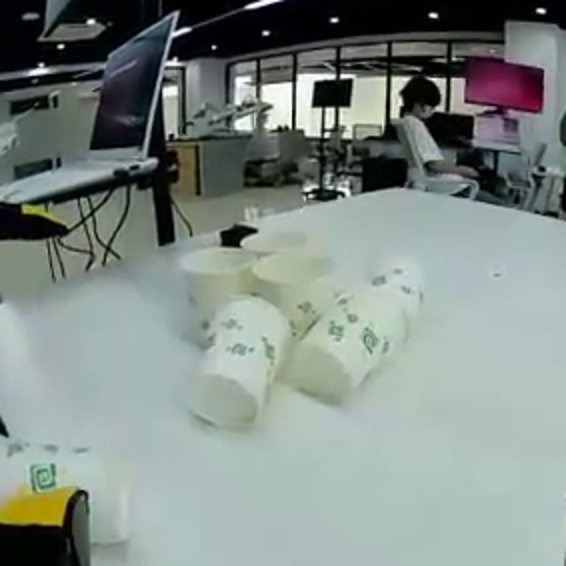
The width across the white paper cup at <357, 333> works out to 0.053 metres.
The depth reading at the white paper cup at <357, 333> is 0.307 metres.
